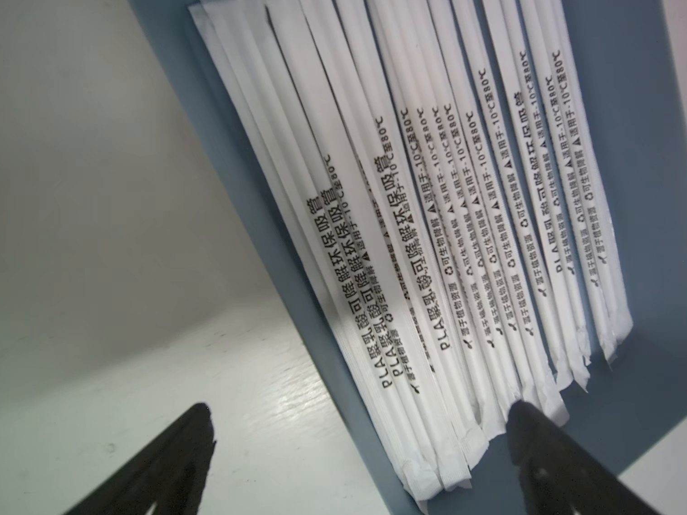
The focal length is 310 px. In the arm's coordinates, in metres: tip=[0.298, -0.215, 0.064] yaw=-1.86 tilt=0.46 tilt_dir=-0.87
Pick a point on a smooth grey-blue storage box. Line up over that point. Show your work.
Smooth grey-blue storage box: at (662, 377)
Going straight down, the gripper lands at: (342, 353)
Gap right in the image ≈ 0.180 m
Gap up in the image ≈ -0.027 m
Image right, in the arm's axes = (cos(yaw), sin(yaw)) = (cos(-1.86), sin(-1.86)) = (-0.285, -0.958)
Image up, in the arm's axes = (-sin(yaw), cos(yaw)) = (0.958, -0.285)
Move = gap right * image right + gap up * image up = 0.180 * (-0.285, -0.958) + (-0.027) * (0.958, -0.285) = (-0.077, -0.165) m
New position = tip + move = (0.298, -0.215) + (-0.077, -0.165) = (0.221, -0.380) m
Length of the move = sqrt((-0.077)^2 + (-0.165)^2) = 0.182 m
Lined up already (within 0.02 m)? 0.182 >= 0.02, so no
